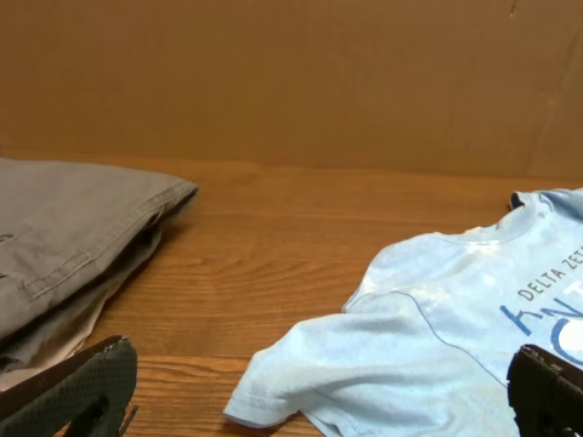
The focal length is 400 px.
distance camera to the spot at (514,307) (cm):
34.5
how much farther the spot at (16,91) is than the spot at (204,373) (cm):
29.6
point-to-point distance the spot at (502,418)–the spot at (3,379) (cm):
31.5
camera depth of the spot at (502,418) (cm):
25.1
